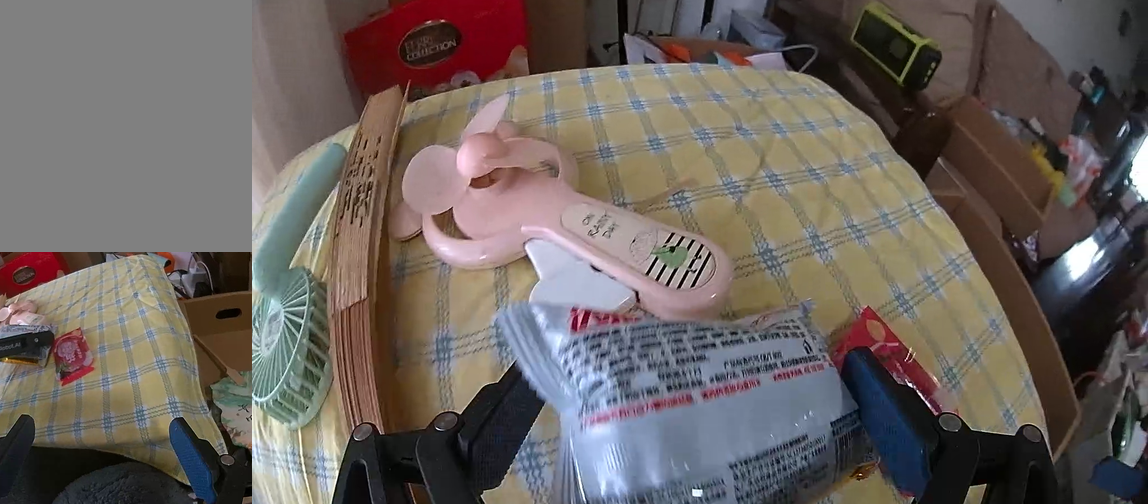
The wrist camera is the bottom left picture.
object width the red packet at pixel (73, 355) - 45 millimeters.
